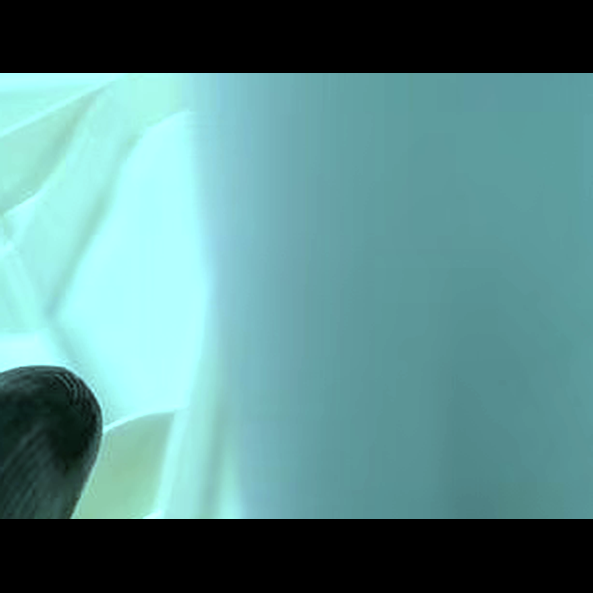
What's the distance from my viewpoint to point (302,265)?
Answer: 5.0cm
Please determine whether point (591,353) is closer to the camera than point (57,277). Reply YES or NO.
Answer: YES
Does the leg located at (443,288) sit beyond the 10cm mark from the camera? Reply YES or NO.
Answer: NO
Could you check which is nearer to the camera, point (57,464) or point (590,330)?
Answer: point (590,330)
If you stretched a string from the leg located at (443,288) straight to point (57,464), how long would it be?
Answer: 4.9cm
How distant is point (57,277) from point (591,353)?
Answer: 24.5cm
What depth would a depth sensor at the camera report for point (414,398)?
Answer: 5.3cm
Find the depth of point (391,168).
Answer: 4.5cm
